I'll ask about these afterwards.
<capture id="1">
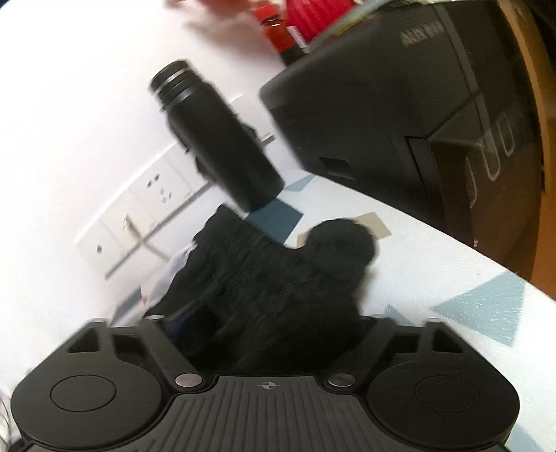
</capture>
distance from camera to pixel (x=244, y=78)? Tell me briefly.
Estimated at 38.8 centimetres.
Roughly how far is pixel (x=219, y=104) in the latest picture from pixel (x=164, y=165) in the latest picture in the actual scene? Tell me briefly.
Roughly 15.9 centimetres.
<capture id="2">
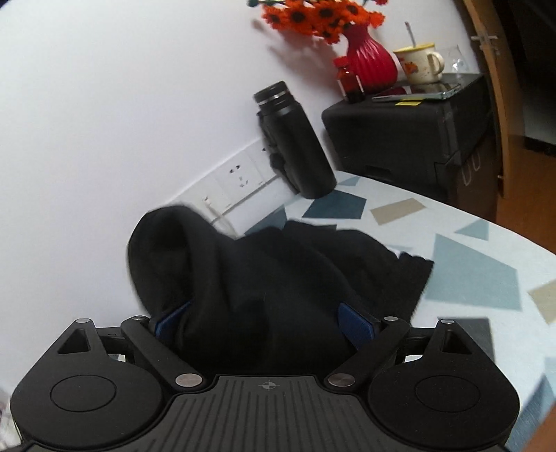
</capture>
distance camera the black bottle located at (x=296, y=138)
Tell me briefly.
About 48.1 centimetres from the camera.
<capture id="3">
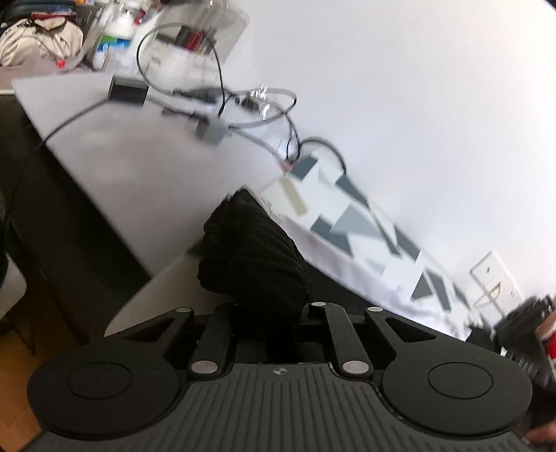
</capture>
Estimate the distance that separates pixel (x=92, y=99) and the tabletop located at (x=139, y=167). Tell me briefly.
approx 15.0 centimetres
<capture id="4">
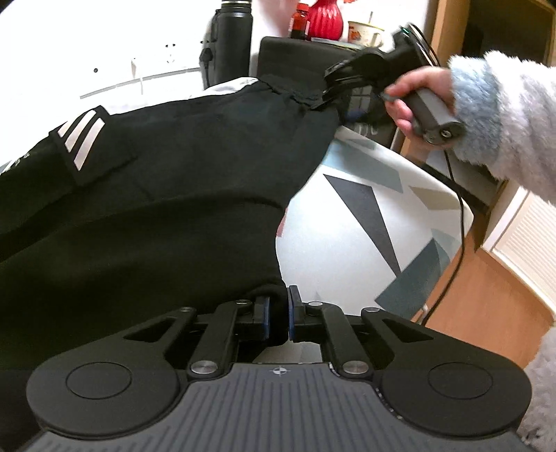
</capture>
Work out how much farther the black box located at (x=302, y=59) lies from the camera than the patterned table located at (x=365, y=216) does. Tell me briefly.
It's 31.2 centimetres deeper.
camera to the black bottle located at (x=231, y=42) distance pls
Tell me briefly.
Estimated at 53.1 centimetres.
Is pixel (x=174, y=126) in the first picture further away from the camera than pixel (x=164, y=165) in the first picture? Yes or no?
No.
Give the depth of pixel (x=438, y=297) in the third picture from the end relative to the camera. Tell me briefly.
Depth: 25.8 centimetres.
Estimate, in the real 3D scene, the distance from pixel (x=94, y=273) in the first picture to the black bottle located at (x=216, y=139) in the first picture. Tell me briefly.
Roughly 36.2 centimetres.
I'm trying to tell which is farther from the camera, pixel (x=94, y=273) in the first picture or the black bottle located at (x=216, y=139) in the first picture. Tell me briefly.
Probably pixel (x=94, y=273) in the first picture.
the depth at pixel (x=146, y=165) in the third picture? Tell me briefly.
The depth is 22.3 centimetres.
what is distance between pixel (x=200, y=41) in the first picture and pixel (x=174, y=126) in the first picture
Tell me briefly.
Roughly 19.5 centimetres.
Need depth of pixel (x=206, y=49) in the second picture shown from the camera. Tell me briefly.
Depth: 43.1 centimetres.
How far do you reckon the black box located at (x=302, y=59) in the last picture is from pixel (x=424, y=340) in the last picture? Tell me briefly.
~70.2 centimetres
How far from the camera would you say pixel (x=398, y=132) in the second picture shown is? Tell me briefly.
I'd say 37.7 centimetres.
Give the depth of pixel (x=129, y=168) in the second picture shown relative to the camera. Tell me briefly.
Roughly 46.6 centimetres from the viewpoint.
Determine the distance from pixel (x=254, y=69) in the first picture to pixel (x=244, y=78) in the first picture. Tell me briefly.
I'd say 2.6 centimetres.
